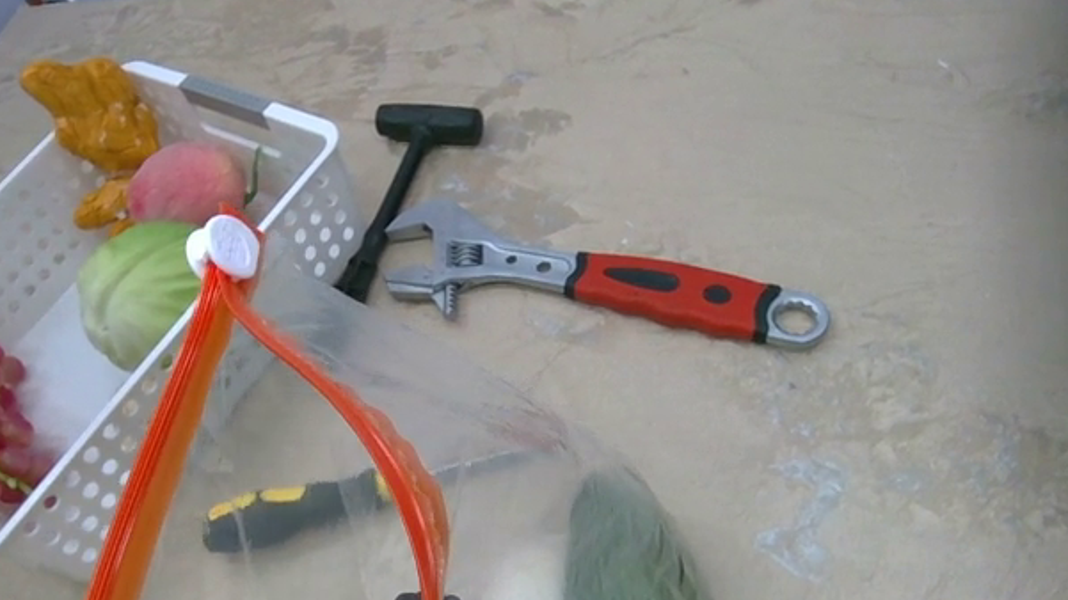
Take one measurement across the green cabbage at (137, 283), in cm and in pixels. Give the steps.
Actual size ≈ 8.4 cm
Endpoints: (88, 339), (190, 225)
Size in pixels = √((190 − 88)² + (339 − 225)²) = 153 px
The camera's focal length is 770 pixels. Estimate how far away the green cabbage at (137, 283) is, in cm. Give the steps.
Distance from the camera = focal length × actual size / size in pixels = 770 × 8.4 / 153 = 42.3 cm
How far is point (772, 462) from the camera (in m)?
0.366
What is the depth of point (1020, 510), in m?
0.328
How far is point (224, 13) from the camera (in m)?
0.675
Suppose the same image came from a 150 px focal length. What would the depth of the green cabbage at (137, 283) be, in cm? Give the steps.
Distance from the camera = focal length × actual size / size in pixels = 150 × 8.4 / 153 = 8.2 cm
